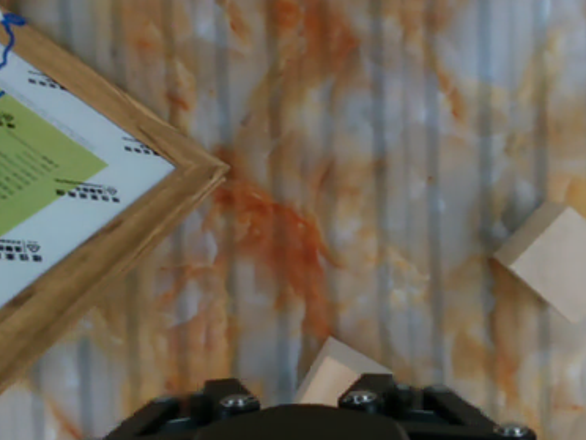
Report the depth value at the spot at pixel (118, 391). 57.2 cm
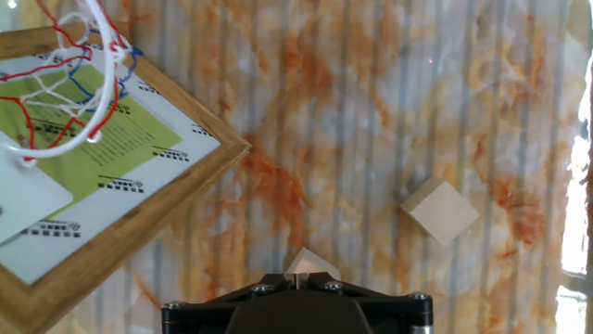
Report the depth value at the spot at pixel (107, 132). 42.3 cm
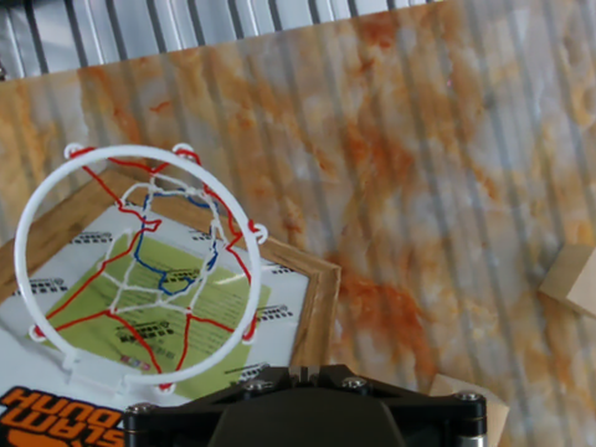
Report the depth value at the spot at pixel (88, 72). 57.0 cm
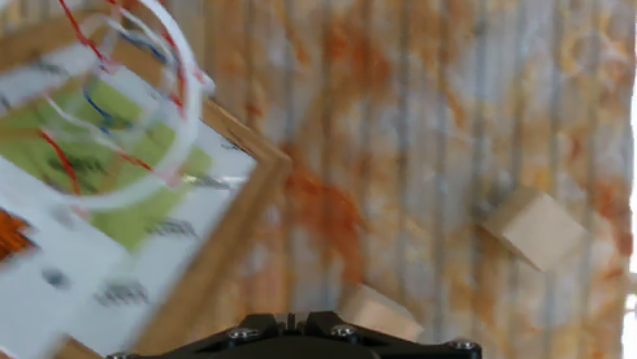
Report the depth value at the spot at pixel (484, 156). 61.8 cm
